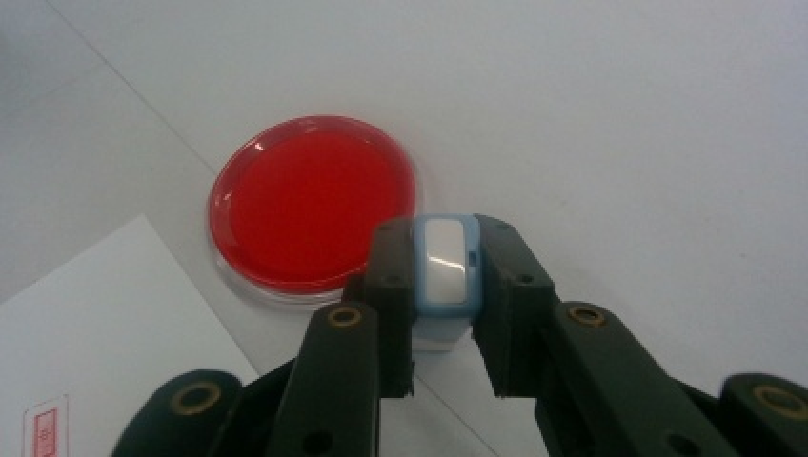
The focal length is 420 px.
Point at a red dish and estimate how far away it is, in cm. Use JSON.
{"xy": [315, 181], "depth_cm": 15.7}
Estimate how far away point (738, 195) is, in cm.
16.2
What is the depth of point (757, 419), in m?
0.05
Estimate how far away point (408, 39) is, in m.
0.21
